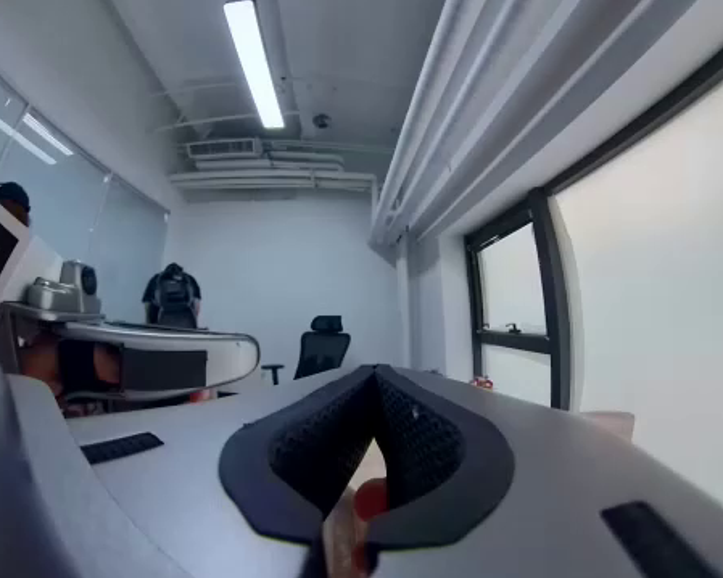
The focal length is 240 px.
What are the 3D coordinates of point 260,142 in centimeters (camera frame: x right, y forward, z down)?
(-128.4, 254.4, -176.2)

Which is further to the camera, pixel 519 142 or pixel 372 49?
pixel 372 49

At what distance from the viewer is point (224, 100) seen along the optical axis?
6.853 feet

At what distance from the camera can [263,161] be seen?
2.656m

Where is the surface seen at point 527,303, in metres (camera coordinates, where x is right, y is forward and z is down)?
(1.084, 1.418, 0.125)

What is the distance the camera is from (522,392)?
1459 millimetres

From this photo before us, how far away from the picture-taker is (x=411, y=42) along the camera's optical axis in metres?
1.428

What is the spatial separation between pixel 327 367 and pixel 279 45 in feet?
9.880

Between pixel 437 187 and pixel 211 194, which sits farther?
pixel 211 194

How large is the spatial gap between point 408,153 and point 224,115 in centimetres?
263.3

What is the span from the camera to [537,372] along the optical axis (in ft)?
4.301

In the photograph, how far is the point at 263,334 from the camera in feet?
9.832

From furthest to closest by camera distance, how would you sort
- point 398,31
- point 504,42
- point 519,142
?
point 398,31
point 519,142
point 504,42

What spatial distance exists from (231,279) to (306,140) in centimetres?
207.8

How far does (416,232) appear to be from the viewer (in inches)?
105.37

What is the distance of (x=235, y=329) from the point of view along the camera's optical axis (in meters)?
2.972

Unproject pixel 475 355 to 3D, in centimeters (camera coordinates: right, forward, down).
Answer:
(97.7, 198.8, 59.4)

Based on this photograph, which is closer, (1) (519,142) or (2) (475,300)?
(1) (519,142)

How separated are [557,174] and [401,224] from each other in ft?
5.032

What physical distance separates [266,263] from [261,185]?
104.8cm

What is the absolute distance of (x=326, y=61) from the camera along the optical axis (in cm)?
168.5

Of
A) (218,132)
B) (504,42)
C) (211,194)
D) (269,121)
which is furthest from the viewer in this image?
(211,194)

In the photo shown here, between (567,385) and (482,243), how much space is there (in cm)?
122.2
